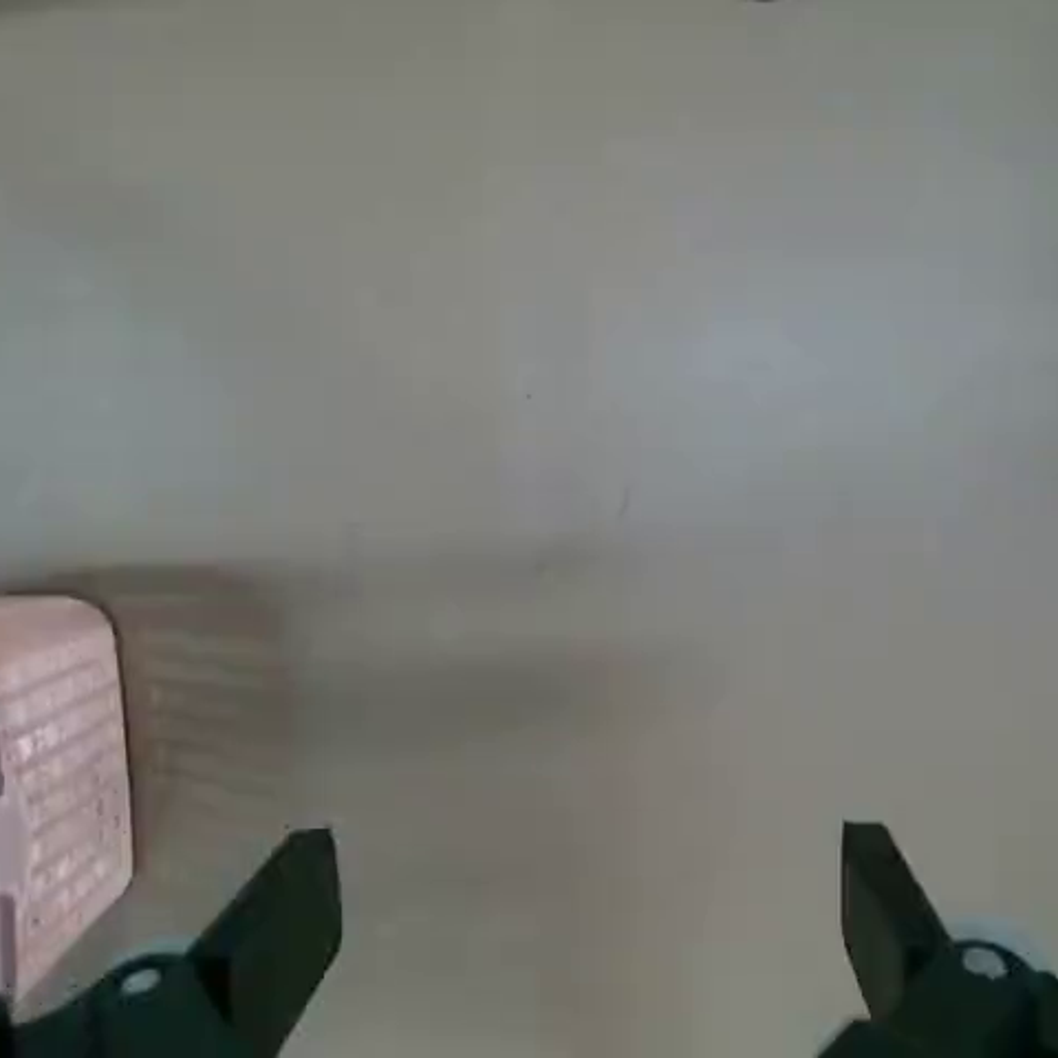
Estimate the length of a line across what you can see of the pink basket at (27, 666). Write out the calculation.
True span ~ 23.1 cm
Edges: (34, 598), (34, 981)
Span in pixels = 981 - 598 = 383 px
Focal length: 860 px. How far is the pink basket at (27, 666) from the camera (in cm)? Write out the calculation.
Distance = focal length * true span / span in pixels = 860 * 23.1 / 383 = 51.9 cm
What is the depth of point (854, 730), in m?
0.614
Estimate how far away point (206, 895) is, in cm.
63.4
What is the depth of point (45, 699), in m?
0.512
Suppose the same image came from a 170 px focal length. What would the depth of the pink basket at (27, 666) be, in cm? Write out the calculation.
Distance = focal length * true span / span in pixels = 170 * 23.1 / 383 = 10.3 cm
